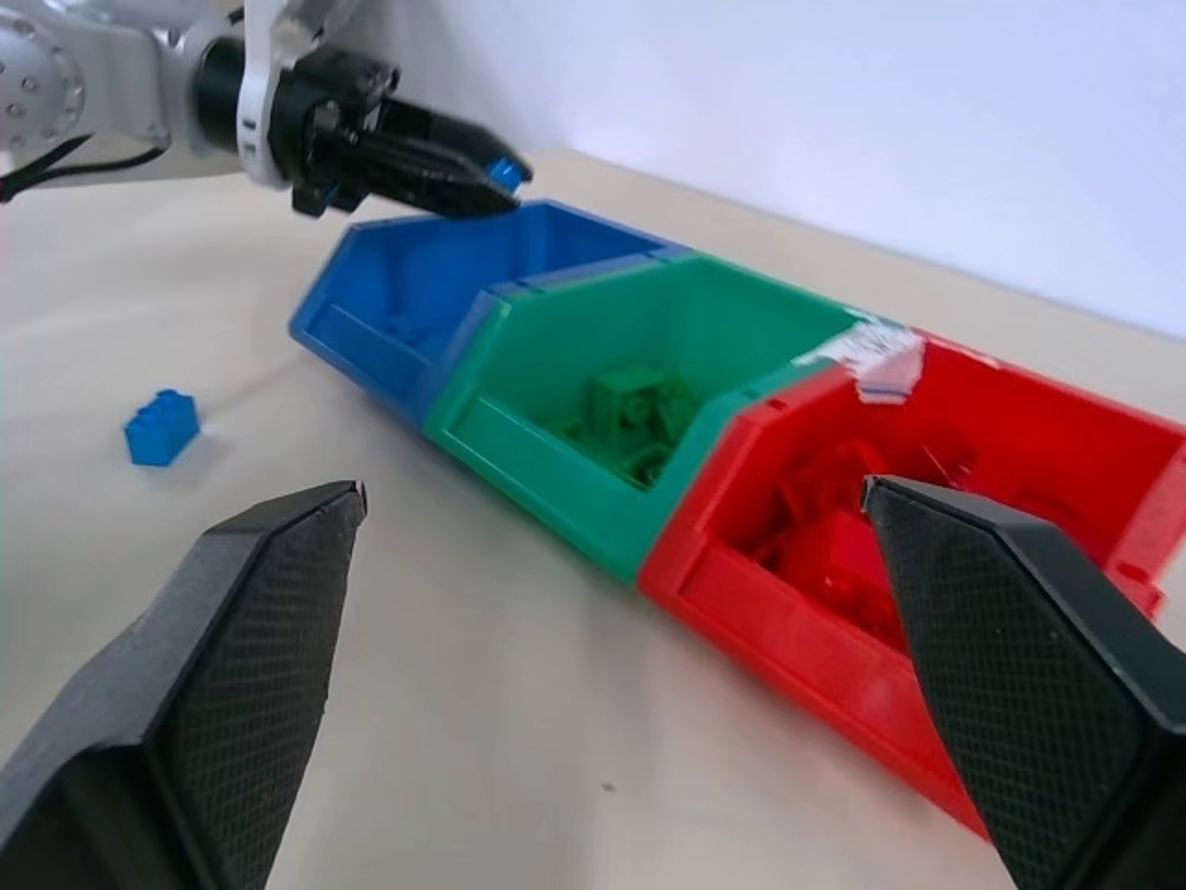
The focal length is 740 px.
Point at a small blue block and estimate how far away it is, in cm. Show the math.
Position in the image: (162, 427)
Opposite edges: (132, 462), (189, 396)
Size in pixels = sqrt((189 - 132)^2 + (462 - 396)^2) = 87 px
Real size ≈ 3.6 cm
Distance = focal length * real size / size in pixels = 740 * 3.6 / 87 = 30.6 cm
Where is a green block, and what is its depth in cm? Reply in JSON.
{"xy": [595, 390], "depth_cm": 34.4}
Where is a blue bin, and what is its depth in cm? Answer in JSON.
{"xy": [401, 297], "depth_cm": 39.4}
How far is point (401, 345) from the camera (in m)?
0.325
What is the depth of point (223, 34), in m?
0.318
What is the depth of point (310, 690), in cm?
8.1
